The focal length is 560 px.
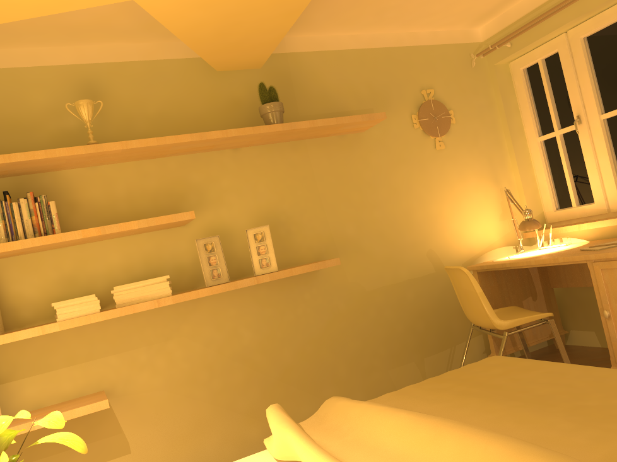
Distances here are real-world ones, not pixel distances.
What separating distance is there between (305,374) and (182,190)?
51.0 inches

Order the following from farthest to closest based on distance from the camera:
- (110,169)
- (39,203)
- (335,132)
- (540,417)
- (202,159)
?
(335,132) → (202,159) → (110,169) → (39,203) → (540,417)

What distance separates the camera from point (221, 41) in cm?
278

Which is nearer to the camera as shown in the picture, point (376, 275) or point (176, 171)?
point (176, 171)

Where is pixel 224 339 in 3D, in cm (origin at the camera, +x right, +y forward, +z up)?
(-47, 315, -61)

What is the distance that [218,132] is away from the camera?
9.74ft

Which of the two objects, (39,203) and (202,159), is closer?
(39,203)

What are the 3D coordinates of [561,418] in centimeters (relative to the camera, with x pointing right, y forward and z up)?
(72, 159, -53)

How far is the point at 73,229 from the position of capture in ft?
9.53

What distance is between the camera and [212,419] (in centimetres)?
307

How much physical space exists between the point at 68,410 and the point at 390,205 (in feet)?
7.30

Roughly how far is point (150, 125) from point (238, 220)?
72 centimetres

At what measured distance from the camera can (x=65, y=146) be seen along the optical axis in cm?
294

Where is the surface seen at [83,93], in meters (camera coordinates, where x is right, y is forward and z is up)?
(-1.21, 3.01, 0.74)

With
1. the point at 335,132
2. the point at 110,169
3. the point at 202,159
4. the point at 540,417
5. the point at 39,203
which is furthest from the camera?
the point at 335,132

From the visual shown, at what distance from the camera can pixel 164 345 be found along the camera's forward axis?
3.02m

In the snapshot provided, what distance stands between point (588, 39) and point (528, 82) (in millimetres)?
544

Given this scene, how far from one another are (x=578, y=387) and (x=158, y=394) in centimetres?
207

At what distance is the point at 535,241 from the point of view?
4083mm

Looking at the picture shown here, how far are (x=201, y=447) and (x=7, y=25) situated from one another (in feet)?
7.69

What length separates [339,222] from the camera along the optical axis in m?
3.52

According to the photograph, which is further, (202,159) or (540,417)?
(202,159)

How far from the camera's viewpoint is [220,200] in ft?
10.6
